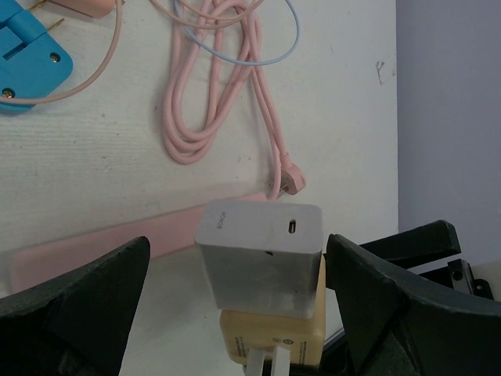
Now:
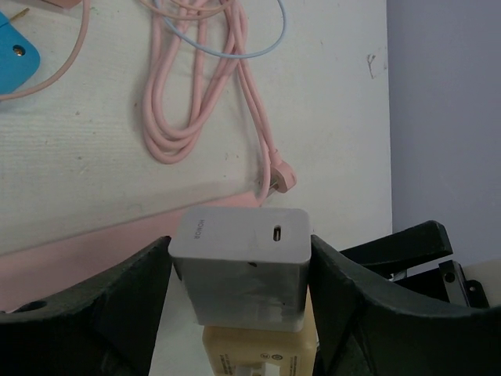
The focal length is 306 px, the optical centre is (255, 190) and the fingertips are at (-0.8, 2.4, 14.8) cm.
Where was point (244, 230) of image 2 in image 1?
[262, 225]
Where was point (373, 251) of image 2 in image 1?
[380, 248]
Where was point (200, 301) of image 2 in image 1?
[218, 285]
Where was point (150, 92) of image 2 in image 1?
[170, 96]
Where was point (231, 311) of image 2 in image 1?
[247, 299]
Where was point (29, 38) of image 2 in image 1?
[63, 46]
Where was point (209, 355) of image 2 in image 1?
[225, 337]
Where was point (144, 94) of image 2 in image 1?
[164, 98]
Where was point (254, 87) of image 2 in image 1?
[267, 92]
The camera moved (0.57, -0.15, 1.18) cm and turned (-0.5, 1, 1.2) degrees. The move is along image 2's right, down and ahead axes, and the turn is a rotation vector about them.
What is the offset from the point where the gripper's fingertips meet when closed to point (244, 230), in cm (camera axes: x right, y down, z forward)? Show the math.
Match in image 1: (262, 225)
Lens distortion: small
Without the rotation = (262, 225) rotated by (0.5, -1, -1.2) degrees = (257, 222)
Parallax in x = 257 - 244 = 13 px
Pixels from centre = 257 - 255 = 2 px
Depth = (focal length * move right - pixels from centre * move ahead) / parallax = (306 * 0.57 - 2 * 1.18) / 13 = (174.42 - 2.36) / 13 = 172.06 / 13 = 13.2 cm
Right of the camera = (x - centre x) * depth / focal length = (244 - 255) * 13.2 / 306 = -0.5 cm
Down from the camera = (y - centre y) * depth / focal length = (230 - 190) * 13.2 / 306 = 1.7 cm
Offset = (right, down, depth) - fingertips = (-0.5, 1.7, 13.2) - (-0.8, 2.4, 14.8) = (0.3, -0.7, -1.6) cm
Is that point where the fingertips would close? maybe
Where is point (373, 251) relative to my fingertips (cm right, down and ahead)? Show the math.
Match in image 1: (380, 248)
Lens distortion: small
Without the rotation = (380, 248) rotated by (0.5, -1, -1.2) degrees = (375, 242)
Parallax in y = 242 - 251 = -9 px, too small to triangulate
Depth: about 19.4 cm
Right of the camera = (x - centre x) * depth / focal length = (373 - 255) * 19.4 / 306 = 7.5 cm
Down from the camera = (y - centre y) * depth / focal length = (251 - 190) * 19.4 / 306 = 3.9 cm
Offset = (right, down, depth) - fingertips = (7.5, 3.9, 19.4) - (-0.8, 2.4, 14.8) = (8.3, 1.5, 4.6) cm
Is that point where the fingertips would close? no
